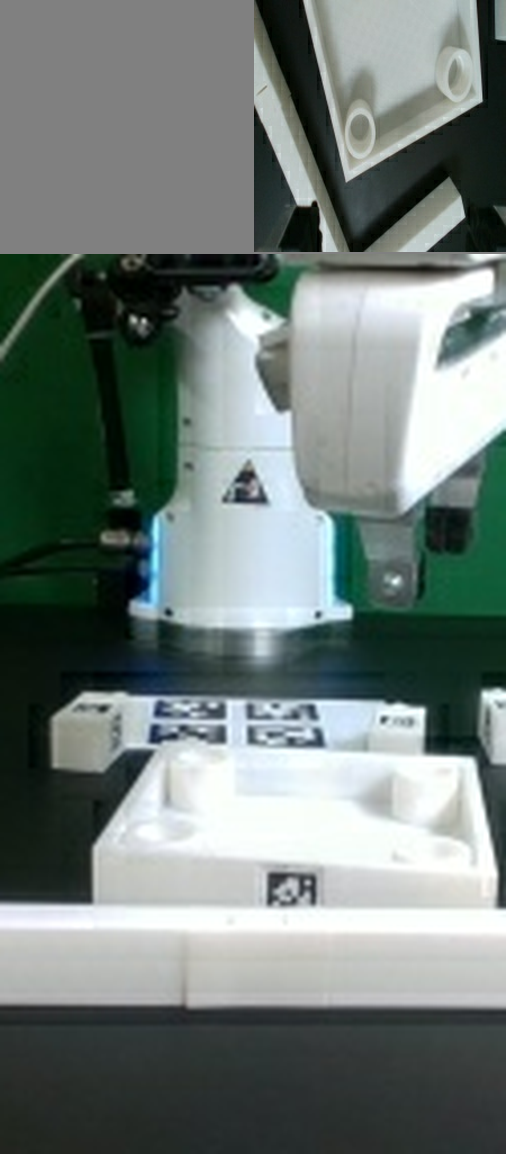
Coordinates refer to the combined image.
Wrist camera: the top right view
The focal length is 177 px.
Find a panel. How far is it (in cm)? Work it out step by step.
Location: (378, 56)
Endpoints: (325, 91), (479, 54)
Size in the image = sqrt((479 - 325)^2 + (91 - 54)^2) = 158 px
Actual size ≈ 16.8 cm
Distance from the camera = focal length * actual size / size in the image = 177 * 16.8 / 158 = 18.8 cm
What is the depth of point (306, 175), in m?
0.19
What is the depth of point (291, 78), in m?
0.20
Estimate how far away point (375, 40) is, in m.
0.20
